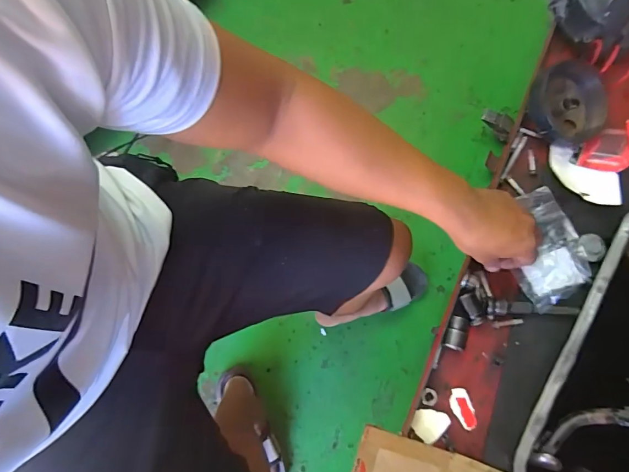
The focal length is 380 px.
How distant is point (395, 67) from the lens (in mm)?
1222

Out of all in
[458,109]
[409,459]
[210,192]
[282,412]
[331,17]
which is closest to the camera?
[409,459]

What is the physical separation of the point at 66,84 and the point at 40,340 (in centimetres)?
16.1

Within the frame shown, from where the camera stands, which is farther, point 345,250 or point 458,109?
point 458,109

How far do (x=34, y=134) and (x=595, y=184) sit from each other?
606mm

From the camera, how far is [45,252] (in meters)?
0.234

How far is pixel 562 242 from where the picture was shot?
49.1 centimetres

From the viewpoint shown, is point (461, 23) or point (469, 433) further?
point (461, 23)

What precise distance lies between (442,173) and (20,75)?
34.4 cm

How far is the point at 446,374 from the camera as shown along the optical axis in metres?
0.472

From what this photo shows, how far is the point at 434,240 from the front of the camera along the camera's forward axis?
0.996 m

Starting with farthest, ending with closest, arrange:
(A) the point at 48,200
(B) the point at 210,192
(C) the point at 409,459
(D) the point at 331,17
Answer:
(D) the point at 331,17, (B) the point at 210,192, (C) the point at 409,459, (A) the point at 48,200

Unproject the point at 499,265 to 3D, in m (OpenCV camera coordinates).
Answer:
(0.237, 0.037, 0.469)

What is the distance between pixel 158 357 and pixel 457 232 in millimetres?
361

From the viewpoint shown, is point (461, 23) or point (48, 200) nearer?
point (48, 200)

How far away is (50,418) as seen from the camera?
0.961 ft

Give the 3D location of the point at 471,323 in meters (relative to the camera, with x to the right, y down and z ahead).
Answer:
(0.200, 0.110, 0.467)

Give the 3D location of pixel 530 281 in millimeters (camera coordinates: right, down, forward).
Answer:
(287, 60, 482)

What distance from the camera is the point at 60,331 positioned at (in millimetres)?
271

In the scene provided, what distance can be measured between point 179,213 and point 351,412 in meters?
0.684

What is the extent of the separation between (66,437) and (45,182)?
295 millimetres

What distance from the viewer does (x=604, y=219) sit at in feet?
1.575

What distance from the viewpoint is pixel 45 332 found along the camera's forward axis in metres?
0.254
